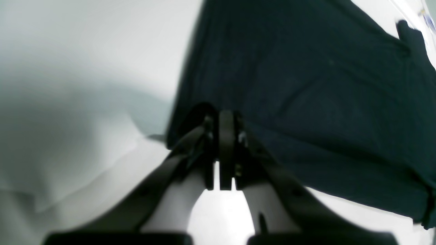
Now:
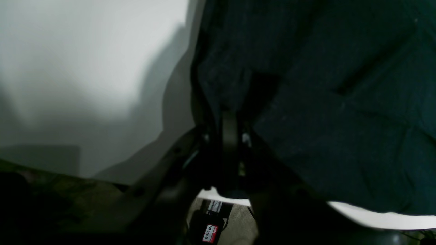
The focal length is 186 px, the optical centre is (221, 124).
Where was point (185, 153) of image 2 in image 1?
on the gripper
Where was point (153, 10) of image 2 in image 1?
[84, 174]
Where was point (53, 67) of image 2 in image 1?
out of view
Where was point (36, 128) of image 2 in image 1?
out of view
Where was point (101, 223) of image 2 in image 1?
on the gripper
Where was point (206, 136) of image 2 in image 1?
on the gripper
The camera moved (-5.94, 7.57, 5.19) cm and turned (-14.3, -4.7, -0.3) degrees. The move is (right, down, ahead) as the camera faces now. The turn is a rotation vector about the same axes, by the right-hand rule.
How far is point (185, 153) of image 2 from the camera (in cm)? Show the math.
Same point in image 1: it moves with the camera, so can't triangulate
Depth ≈ 8.1 cm
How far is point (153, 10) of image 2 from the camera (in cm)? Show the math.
Same point in image 1: (84, 174)
Lens distortion: small
With the camera's turn undone = (84, 174) rotated by (14.3, 4.7, 0.3) degrees = (110, 124)
Disparity in y = 124 - 10 = 114 px
Pixels from centre = 124 - 124 = 0 px
Depth = (focal length * move down - pixels from centre * move ahead) / disparity = (186 * 7.57 - 0 * 5.19) / 114 = (1408.02 - 0) / 114 = 1408.02 / 114 = 12.4 cm
